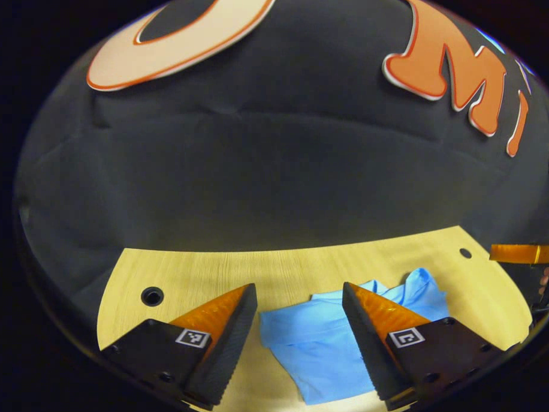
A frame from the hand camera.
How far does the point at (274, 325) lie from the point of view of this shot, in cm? 25.5 cm
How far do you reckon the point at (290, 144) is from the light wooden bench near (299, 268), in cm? 27.5 cm
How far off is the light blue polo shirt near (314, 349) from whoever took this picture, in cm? 20.8 cm
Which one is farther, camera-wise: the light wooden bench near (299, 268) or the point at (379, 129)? the light wooden bench near (299, 268)
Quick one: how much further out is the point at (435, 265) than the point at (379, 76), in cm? 18.0 cm
